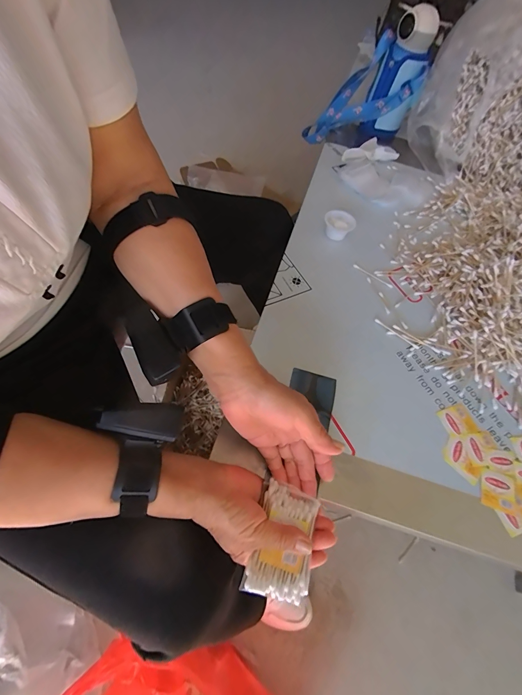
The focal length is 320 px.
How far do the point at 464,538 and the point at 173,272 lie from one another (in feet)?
1.339

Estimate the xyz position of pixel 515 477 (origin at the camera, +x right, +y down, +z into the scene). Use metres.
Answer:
(0.306, 0.157, 0.379)

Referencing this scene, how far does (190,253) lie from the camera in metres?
0.292

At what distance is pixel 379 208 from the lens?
612 millimetres

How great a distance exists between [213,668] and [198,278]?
0.685 meters

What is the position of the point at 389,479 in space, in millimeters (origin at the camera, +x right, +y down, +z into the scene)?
(148, 152, 363)

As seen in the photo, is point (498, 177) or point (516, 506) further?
point (498, 177)

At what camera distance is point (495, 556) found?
335mm

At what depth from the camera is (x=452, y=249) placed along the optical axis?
543 millimetres

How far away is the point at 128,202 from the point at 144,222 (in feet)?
0.069

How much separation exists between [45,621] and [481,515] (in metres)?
0.725

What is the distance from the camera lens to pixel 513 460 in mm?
390

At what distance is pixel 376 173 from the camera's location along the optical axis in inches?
25.55

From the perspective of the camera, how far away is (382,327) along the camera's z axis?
469 mm

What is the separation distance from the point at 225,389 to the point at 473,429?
0.333 meters

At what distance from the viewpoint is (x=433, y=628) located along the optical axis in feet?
2.119

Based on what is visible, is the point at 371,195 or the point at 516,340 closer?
the point at 516,340

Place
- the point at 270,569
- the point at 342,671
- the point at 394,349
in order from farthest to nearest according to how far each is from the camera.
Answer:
the point at 342,671 → the point at 394,349 → the point at 270,569

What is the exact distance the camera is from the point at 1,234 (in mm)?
171

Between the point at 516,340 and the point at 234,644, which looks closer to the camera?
the point at 516,340

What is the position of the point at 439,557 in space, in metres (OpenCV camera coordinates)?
(0.411, 0.484, 0.728)

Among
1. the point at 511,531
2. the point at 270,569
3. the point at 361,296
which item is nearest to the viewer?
the point at 270,569

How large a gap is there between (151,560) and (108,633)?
0.529 metres
